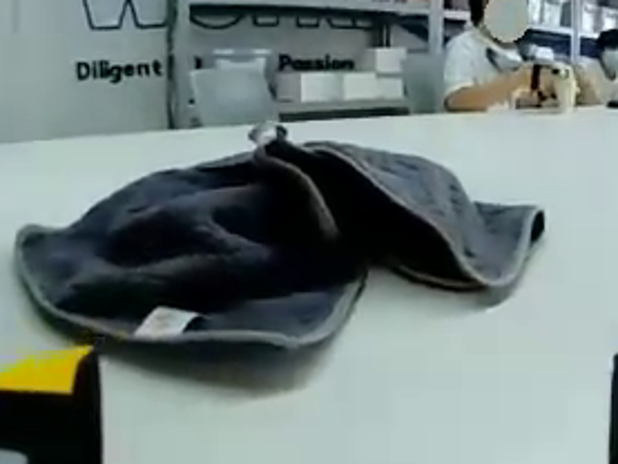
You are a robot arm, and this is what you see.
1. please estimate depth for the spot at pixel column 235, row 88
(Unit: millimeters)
1654
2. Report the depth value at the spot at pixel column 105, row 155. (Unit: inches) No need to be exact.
36
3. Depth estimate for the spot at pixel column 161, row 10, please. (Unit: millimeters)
2380
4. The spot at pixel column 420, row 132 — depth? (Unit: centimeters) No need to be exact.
107
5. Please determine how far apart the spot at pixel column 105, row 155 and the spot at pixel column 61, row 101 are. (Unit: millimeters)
1767
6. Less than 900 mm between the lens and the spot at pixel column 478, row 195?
yep
